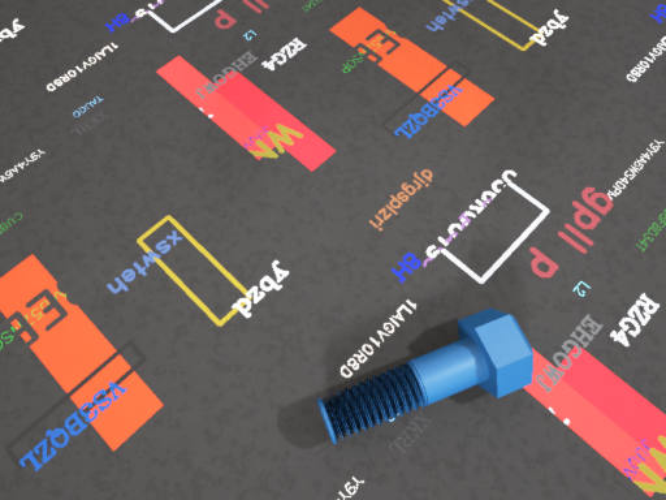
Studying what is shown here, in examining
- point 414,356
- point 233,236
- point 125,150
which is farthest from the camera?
point 125,150

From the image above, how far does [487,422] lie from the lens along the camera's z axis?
0.793 feet

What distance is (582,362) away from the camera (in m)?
0.252

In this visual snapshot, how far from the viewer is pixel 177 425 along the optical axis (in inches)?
9.56

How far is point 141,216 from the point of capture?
288mm

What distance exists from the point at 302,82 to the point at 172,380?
0.593ft

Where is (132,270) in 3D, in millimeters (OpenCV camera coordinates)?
(-99, 10, 275)

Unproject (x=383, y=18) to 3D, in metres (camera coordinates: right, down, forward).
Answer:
(0.031, -0.143, 0.346)

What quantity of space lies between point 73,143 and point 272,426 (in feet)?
0.623

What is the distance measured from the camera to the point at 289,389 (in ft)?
0.816

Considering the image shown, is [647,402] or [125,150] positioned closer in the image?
[647,402]

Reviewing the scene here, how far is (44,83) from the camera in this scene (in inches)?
12.87

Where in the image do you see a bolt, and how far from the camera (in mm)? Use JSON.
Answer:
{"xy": [437, 375], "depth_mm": 226}

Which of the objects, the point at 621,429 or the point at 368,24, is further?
the point at 368,24

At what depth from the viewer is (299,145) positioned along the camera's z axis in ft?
1.003

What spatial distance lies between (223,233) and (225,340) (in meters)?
0.056

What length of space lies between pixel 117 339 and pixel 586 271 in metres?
0.225

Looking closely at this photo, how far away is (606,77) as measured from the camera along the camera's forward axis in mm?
324
